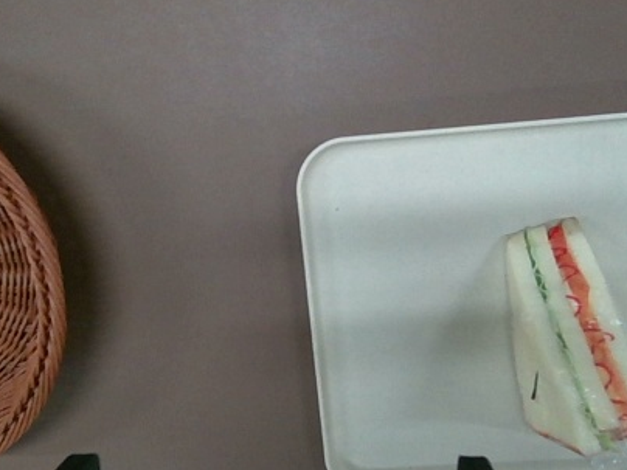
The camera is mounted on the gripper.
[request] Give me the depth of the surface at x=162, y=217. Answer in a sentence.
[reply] Measured from the camera, the surface at x=162, y=217 is 16.6 inches away.
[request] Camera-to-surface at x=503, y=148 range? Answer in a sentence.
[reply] From the lens, the surface at x=503, y=148 is about 15.4 inches away.
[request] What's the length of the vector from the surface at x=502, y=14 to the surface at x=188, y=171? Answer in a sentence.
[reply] Measured point to point, the surface at x=502, y=14 and the surface at x=188, y=171 are 8.9 inches apart.
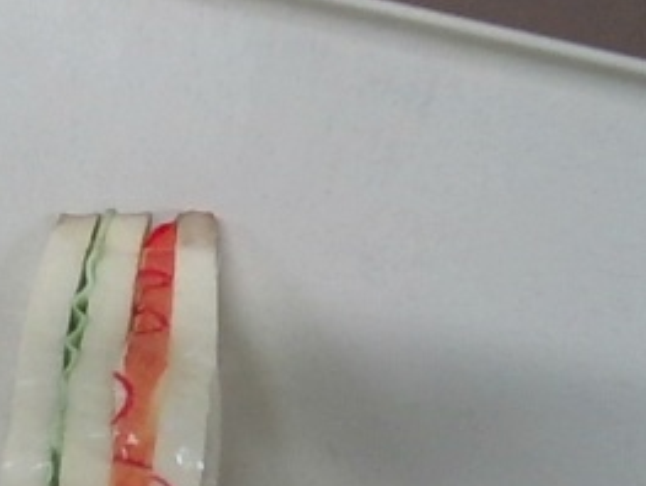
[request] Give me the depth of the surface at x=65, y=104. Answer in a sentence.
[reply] Measured from the camera, the surface at x=65, y=104 is 10.7 inches away.
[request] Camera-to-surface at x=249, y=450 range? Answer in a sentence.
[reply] From the lens, the surface at x=249, y=450 is about 11.2 inches away.
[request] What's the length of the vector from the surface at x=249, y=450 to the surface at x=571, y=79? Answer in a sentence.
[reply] Measured point to point, the surface at x=249, y=450 and the surface at x=571, y=79 are 5.5 inches apart.
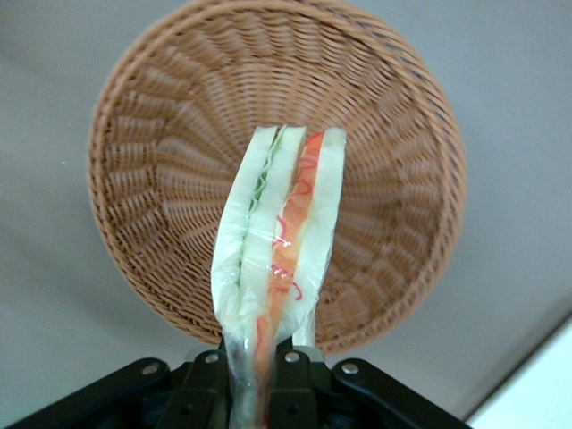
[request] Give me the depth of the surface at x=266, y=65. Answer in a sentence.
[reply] Measured from the camera, the surface at x=266, y=65 is 11.0 inches away.
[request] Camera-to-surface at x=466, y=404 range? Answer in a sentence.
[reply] From the lens, the surface at x=466, y=404 is about 14.4 inches away.
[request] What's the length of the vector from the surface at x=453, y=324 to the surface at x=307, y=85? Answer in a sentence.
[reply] Measured point to point, the surface at x=453, y=324 and the surface at x=307, y=85 are 10.4 inches apart.
